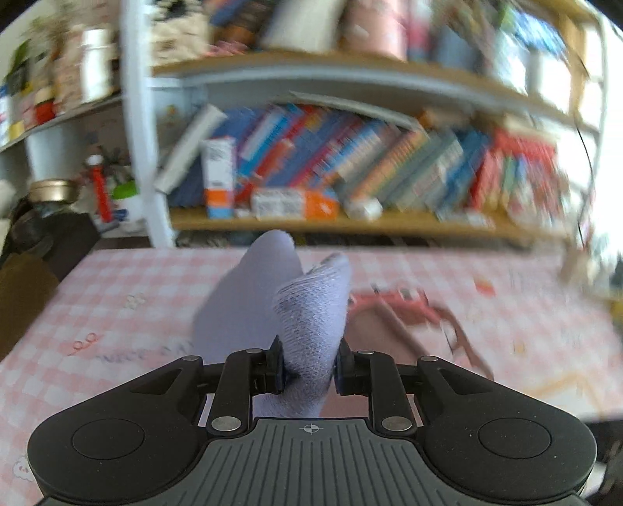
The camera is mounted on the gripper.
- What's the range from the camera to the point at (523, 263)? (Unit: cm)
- The camera is 47.4 centimetres from the point at (523, 263).
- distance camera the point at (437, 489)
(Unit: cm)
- 3.8 centimetres.
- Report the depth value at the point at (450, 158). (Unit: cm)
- Around 50.3 centimetres.
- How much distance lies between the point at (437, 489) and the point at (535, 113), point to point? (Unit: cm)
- It's about 74.4 centimetres.
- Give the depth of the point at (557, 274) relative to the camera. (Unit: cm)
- 44.0 centimetres or so.
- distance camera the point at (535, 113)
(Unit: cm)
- That's 44.3 centimetres.
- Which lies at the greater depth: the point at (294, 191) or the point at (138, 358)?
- That would be the point at (294, 191).
